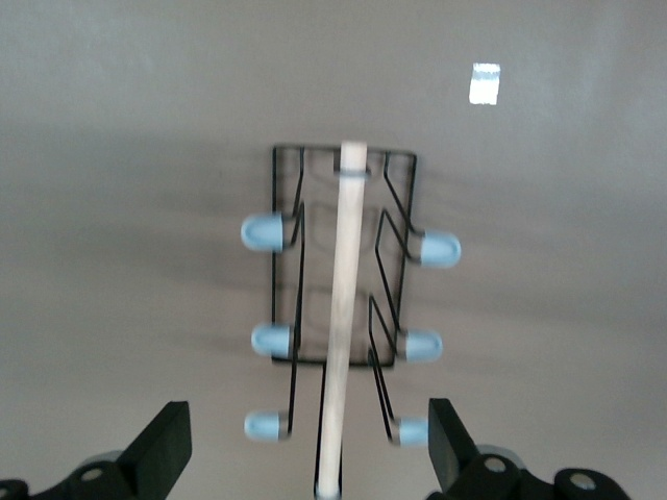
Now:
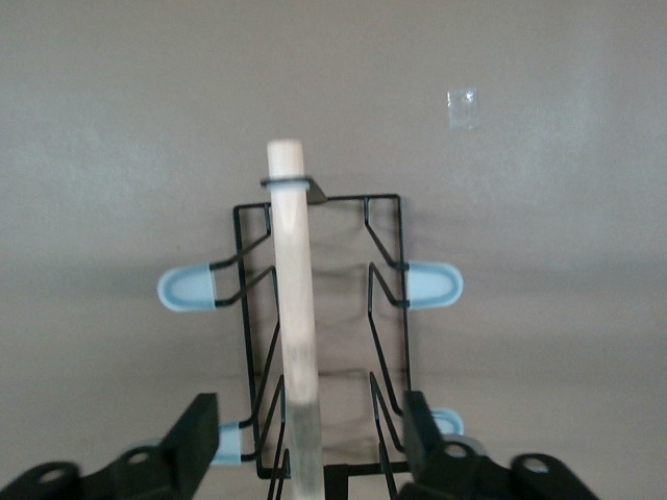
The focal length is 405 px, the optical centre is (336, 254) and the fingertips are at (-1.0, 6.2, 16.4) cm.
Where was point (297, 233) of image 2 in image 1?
[356, 210]
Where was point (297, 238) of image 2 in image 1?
[355, 216]
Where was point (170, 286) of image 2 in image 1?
[250, 230]
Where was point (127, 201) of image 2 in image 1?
[178, 127]
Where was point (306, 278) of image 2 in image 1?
[357, 250]
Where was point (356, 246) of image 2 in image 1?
[373, 191]
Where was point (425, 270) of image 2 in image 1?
[436, 238]
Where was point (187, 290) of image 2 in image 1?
[262, 234]
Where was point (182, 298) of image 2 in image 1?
[259, 240]
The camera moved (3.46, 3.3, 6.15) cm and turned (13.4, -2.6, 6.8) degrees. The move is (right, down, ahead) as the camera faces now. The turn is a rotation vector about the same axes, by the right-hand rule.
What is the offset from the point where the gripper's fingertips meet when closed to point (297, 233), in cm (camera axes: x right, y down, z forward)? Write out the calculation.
Same point in image 1: (356, 210)
Lens distortion: small
Corrected for the turn = (356, 210) rotated by (-13.4, 2.6, -6.8) degrees = (375, 302)
Parallax in x = 375 - 297 = 78 px
Pixels from centre = 375 - 336 = 39 px
Depth = (focal length · move right - pixels from centre · move ahead) / parallax = (405 · 3.46 - 39 · 6.15) / 78 = (1401.3 - 239.85) / 78 = 1161.45 / 78 = 14.9 cm
Right of the camera = (x - centre x) · depth / focal length = (297 - 336) · 14.9 / 405 = -1.4 cm
Down from the camera = (y - centre y) · depth / focal length = (233 - 254) · 14.9 / 405 = -0.8 cm
Offset = (right, down, depth) - fingertips = (-1.4, -0.8, 14.9) - (-1.0, 6.2, 16.4) = (-0.4, -7.0, -1.5) cm
Would closing now pinch that exact spot? no
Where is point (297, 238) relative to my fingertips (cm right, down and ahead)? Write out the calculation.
Same point in image 1: (355, 216)
Lens distortion: small
Corrected for the turn = (355, 216) rotated by (-13.4, 2.6, -6.8) degrees = (375, 308)
Parallax in x = 375 - 297 = 78 px
Pixels from centre = 375 - 336 = 39 px
Depth = (focal length · move right - pixels from centre · move ahead) / parallax = (405 · 3.46 - 39 · 6.15) / 78 = (1401.3 - 239.85) / 78 = 1161.45 / 78 = 14.9 cm
Right of the camera = (x - centre x) · depth / focal length = (297 - 336) · 14.9 / 405 = -1.4 cm
Down from the camera = (y - centre y) · depth / focal length = (238 - 254) · 14.9 / 405 = -0.6 cm
Offset = (right, down, depth) - fingertips = (-1.4, -0.6, 14.9) - (-1.0, 6.2, 16.4) = (-0.4, -6.8, -1.5) cm
Would closing now pinch that exact spot? no
